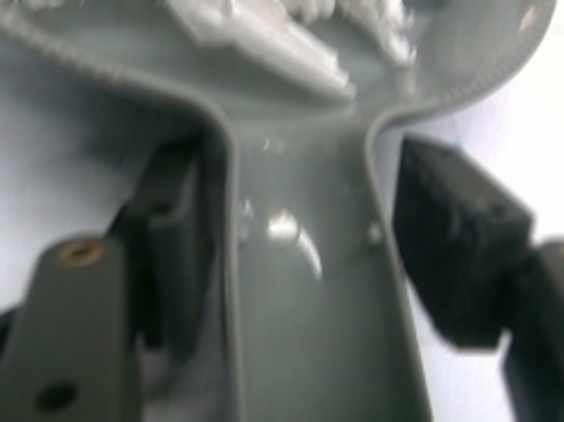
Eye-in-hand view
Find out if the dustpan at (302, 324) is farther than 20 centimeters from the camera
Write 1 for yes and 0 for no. 0
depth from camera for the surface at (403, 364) I'd say 7.5 centimeters.
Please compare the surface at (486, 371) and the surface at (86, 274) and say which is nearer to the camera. That would be the surface at (86, 274).
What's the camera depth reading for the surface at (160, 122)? It's 10.4 centimeters away.
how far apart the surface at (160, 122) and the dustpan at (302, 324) About 5.4 centimeters.
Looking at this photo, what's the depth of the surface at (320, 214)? Approximately 8.9 centimeters.
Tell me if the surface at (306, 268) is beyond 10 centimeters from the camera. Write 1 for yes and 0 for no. 0
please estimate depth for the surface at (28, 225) It's 9.4 centimeters away.
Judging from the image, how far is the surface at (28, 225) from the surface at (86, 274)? It comes to 4.1 centimeters.
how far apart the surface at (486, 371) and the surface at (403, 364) They're about 4.8 centimeters apart.
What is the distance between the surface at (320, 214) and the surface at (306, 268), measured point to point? The distance is about 1.1 centimeters.
